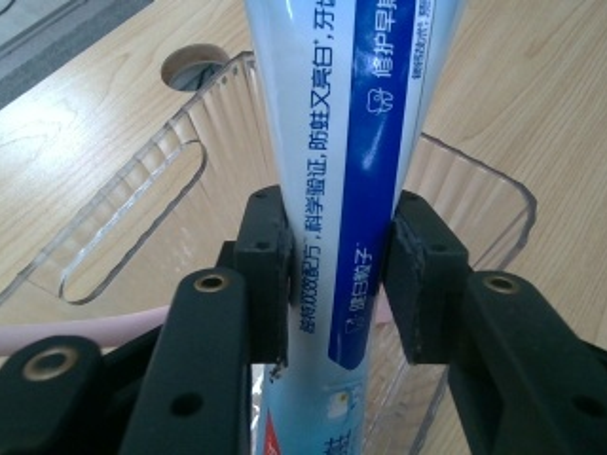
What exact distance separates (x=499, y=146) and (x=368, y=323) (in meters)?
0.19

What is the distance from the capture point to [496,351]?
6.2 centimetres

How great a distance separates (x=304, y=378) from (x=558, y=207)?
19.0 centimetres

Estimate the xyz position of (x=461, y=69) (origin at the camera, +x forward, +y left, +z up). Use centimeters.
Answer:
(27.3, -10.6, 10.6)

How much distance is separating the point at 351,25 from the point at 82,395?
0.07 m

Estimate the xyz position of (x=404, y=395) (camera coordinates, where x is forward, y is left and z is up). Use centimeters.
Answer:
(17.8, -4.4, -7.3)

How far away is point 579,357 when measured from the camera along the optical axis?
5.8cm

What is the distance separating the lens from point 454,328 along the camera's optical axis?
0.259 ft

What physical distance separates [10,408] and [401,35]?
0.272 feet

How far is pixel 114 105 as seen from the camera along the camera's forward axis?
0.905ft

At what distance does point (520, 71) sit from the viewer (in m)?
0.27

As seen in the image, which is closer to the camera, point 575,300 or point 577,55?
point 575,300

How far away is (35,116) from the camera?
0.900ft

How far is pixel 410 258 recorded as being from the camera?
0.265 ft

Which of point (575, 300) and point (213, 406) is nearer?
point (213, 406)

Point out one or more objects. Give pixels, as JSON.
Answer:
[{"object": "clear plastic container", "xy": [124, 200]}, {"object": "pink toothbrush", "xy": [48, 330]}]

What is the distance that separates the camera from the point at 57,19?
52.84 inches

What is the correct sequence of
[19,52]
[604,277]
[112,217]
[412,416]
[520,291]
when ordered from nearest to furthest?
[520,291] → [412,416] → [604,277] → [112,217] → [19,52]
